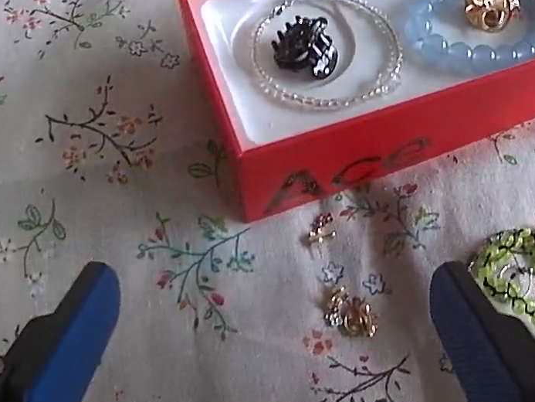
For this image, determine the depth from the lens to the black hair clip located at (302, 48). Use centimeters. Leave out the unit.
18.1
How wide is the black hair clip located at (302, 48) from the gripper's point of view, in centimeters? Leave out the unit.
2.6
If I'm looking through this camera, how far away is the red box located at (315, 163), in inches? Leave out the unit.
6.4
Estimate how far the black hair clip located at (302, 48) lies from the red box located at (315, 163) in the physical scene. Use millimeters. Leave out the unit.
47
